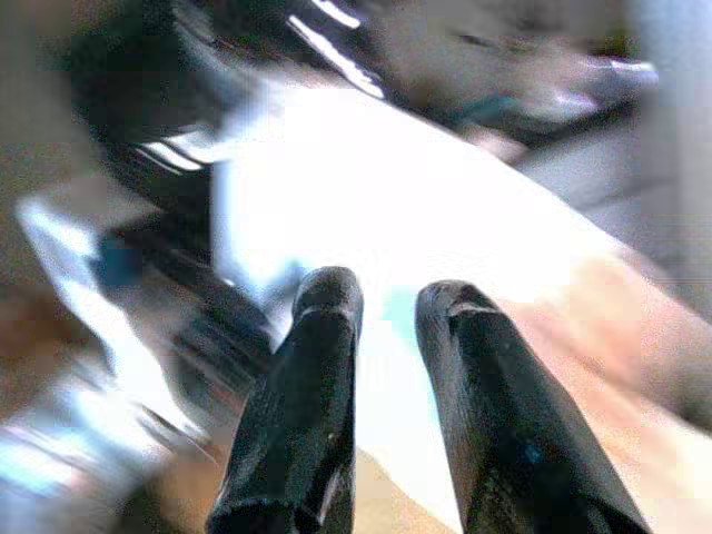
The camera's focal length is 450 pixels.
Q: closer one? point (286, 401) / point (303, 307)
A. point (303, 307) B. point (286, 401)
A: B
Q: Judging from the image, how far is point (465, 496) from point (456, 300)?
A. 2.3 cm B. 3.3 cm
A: B
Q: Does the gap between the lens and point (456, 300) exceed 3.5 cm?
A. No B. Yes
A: B
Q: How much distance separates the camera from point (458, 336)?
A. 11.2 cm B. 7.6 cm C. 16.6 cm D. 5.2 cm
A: B
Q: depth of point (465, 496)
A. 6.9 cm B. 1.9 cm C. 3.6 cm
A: A
